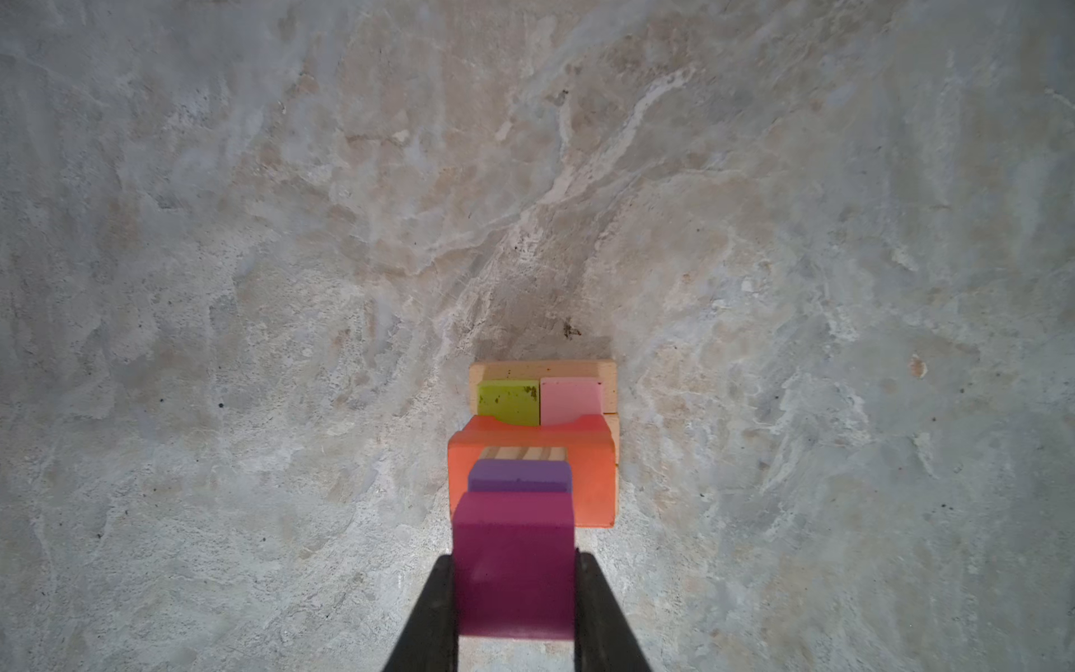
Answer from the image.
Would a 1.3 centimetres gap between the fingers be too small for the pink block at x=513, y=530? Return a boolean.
true

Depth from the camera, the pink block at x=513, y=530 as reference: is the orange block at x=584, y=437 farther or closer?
farther

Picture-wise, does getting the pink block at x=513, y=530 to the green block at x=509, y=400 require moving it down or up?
up

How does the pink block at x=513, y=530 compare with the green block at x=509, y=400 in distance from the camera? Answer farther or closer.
closer

